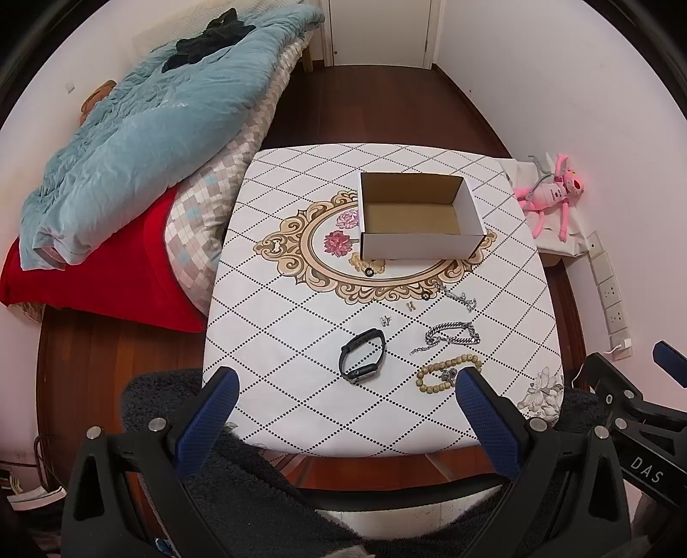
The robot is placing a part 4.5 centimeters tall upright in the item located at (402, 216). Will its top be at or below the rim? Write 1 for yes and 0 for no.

1

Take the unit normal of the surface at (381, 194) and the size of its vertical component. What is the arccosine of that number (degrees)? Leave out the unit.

85

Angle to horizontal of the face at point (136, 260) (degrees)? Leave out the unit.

63

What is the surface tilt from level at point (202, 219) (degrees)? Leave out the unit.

51

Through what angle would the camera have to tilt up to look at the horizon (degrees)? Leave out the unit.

65

